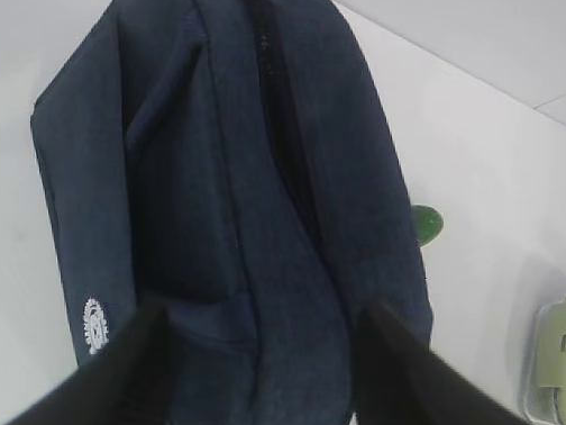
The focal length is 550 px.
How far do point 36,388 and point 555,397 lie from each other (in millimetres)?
377

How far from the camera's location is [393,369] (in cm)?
9.3

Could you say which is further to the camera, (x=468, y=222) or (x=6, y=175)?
(x=468, y=222)

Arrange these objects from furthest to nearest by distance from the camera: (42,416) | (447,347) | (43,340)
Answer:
(447,347)
(43,340)
(42,416)

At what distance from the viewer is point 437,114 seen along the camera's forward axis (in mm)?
496

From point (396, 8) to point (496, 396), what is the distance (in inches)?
12.82

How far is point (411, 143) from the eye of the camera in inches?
18.40

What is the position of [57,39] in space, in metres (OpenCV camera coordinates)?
(-0.133, -0.102, 0.319)

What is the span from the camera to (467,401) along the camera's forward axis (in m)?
0.082

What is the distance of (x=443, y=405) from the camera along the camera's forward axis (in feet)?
0.264

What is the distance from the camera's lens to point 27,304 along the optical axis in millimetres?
276

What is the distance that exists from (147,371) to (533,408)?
1.469ft

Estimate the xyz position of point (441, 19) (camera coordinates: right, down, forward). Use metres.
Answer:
(0.136, -0.165, 0.479)

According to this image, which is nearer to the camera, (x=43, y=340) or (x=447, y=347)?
(x=43, y=340)

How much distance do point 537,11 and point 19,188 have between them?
0.413 metres

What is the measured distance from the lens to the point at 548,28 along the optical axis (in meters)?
0.474

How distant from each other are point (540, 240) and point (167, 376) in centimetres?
49.7

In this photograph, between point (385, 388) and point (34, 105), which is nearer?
point (385, 388)

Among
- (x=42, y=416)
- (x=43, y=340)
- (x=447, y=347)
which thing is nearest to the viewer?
(x=42, y=416)

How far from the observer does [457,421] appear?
77mm

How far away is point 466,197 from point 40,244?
352 mm

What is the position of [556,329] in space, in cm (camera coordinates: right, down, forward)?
(22.4, 9.6, 47.1)

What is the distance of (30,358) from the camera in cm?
27.1
